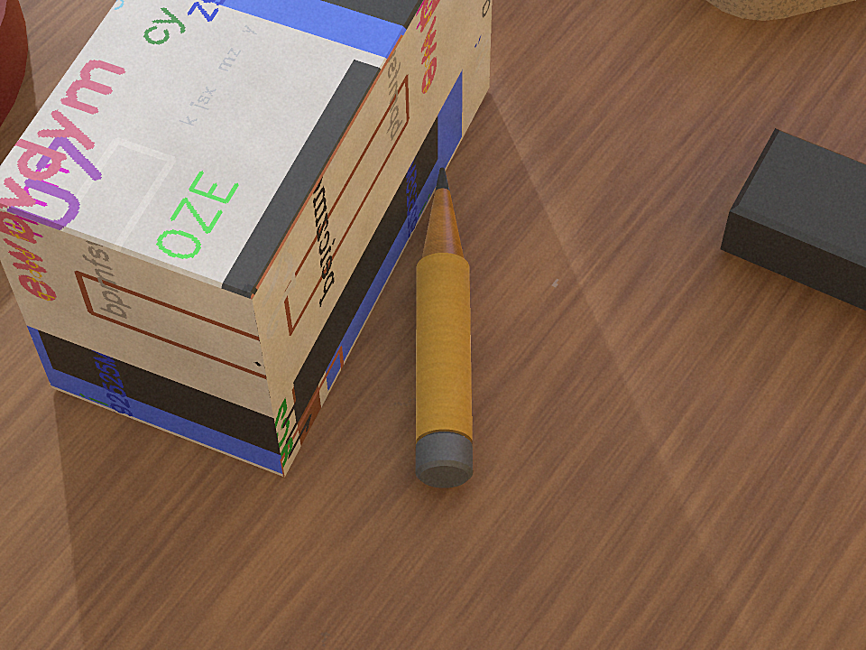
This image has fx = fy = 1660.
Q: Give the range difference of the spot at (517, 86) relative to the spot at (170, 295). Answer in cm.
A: 11.5 centimetres.
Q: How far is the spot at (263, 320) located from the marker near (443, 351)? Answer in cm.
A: 6.7 centimetres.
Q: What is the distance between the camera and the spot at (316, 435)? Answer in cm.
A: 39.1 centimetres.
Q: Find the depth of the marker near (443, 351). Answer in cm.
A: 38.8 centimetres.
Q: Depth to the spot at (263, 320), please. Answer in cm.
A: 33.2 centimetres.
